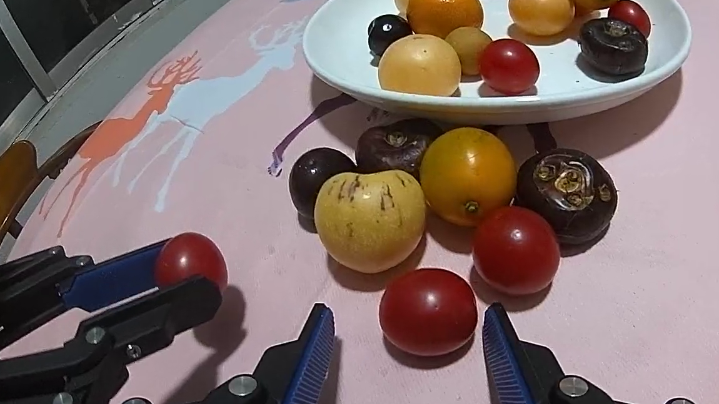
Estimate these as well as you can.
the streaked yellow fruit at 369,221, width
4 centimetres
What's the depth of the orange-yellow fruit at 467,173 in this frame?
13 centimetres
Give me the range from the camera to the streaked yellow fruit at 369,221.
13 centimetres
